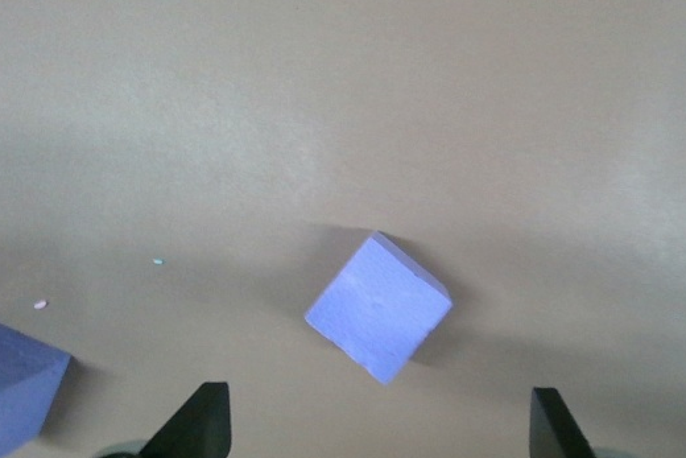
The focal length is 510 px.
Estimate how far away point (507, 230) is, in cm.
33.6
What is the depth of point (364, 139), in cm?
33.2
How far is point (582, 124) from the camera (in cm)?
33.4
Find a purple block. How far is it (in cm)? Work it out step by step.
Position in the image: (380, 306)
Opposite edges: (339, 274), (421, 341)
Span in pixels = √((421 - 339)² + (341 - 274)²) = 106 px
Real span ≈ 5.7 cm
Depth = focal length × real span / span in pixels = 510 × 5.7 / 106 = 27.4 cm
